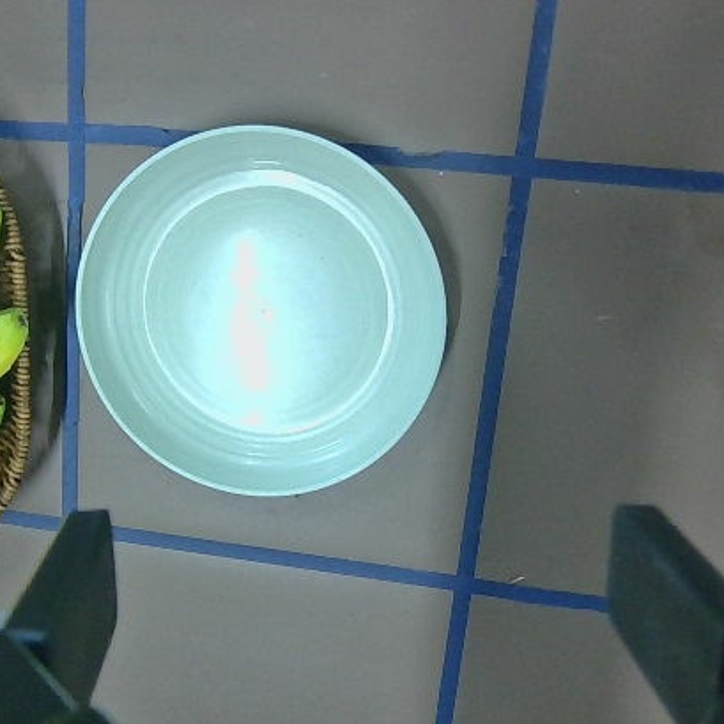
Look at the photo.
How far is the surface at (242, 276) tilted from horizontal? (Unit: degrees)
1 deg.
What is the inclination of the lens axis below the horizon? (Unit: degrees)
74 deg.
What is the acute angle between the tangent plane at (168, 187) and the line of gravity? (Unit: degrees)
62 deg.
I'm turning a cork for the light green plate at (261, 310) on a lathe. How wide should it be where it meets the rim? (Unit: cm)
18 centimetres.
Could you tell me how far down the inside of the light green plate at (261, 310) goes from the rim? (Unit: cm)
2 centimetres.
